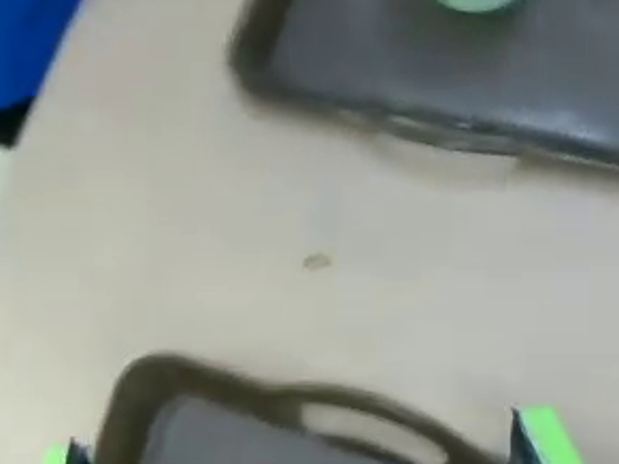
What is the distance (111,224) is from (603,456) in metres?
0.321

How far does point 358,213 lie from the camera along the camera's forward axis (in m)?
0.439

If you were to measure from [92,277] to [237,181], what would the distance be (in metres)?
0.111

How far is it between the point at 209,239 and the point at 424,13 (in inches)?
7.48

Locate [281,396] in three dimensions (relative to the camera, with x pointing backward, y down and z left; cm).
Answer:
(-42.0, 9.1, 1.6)

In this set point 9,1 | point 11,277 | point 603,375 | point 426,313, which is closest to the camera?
point 603,375

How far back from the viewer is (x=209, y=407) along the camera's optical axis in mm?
430

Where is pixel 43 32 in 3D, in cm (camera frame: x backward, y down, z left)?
(-67.1, -18.0, 24.9)

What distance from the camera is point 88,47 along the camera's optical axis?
1.714 feet

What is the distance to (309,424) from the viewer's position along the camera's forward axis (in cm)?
41.5

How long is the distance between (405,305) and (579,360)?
0.099m

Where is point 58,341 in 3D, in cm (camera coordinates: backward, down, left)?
(-46.9, 7.0, 15.9)

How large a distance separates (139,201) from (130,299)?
62mm

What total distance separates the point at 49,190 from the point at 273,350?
191 mm

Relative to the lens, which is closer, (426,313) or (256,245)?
(426,313)

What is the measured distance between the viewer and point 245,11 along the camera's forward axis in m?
0.464

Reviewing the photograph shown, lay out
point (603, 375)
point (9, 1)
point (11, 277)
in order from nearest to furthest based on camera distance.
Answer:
point (603, 375)
point (11, 277)
point (9, 1)

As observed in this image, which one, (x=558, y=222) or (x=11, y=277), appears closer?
(x=558, y=222)

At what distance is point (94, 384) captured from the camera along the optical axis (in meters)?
0.455

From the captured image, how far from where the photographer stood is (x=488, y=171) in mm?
425

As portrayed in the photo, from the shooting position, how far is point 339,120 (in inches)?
18.03

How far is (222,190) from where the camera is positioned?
465mm

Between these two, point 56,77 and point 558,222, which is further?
point 56,77
